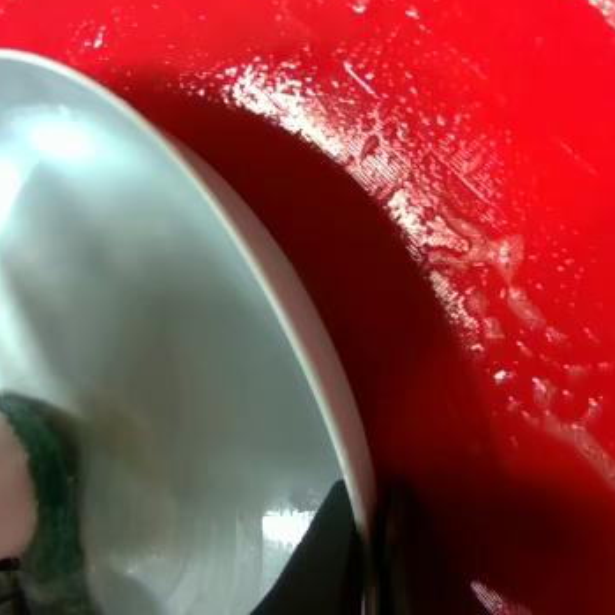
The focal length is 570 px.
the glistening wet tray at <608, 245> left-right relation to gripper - right
